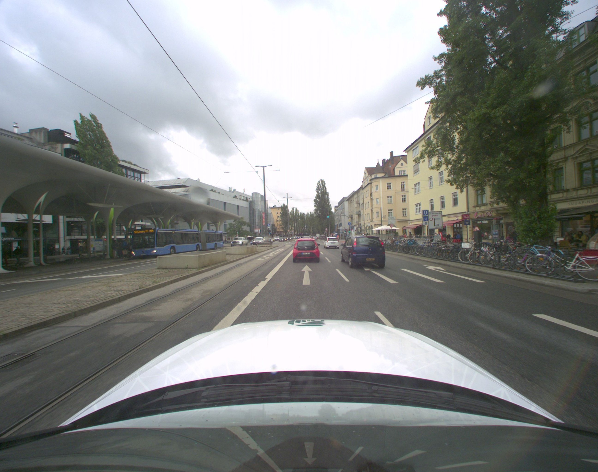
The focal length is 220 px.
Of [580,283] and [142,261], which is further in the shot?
[142,261]

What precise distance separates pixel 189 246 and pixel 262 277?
75.7 feet

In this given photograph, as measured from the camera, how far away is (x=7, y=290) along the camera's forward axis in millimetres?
7814

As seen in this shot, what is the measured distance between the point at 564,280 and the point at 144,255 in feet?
90.1

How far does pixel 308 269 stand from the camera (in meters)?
10.5

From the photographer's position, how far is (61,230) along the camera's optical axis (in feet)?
143

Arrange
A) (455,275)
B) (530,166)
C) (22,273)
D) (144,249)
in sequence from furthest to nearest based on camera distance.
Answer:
(144,249) > (22,273) > (530,166) > (455,275)

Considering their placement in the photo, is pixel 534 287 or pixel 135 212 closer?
pixel 534 287

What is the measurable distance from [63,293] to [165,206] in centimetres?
2780

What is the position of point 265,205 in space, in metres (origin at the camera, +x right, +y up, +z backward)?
(-6.81, 5.23, -40.73)

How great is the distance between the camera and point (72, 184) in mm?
18598

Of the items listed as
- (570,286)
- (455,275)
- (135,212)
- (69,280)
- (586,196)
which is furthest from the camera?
(135,212)

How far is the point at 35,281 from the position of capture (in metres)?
10.0

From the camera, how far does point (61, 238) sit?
43573mm

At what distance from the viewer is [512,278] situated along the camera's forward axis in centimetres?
782

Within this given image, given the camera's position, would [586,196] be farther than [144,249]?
No

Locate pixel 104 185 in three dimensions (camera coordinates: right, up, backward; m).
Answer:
(-17.19, 4.21, -19.35)

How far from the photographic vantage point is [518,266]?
334 inches

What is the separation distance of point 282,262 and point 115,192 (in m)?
19.2

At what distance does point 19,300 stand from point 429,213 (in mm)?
24428

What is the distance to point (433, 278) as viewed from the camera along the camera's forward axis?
7880 millimetres

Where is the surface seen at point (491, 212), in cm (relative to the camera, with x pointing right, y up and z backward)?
(2048, 234, -2431)

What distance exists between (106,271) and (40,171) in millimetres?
7808
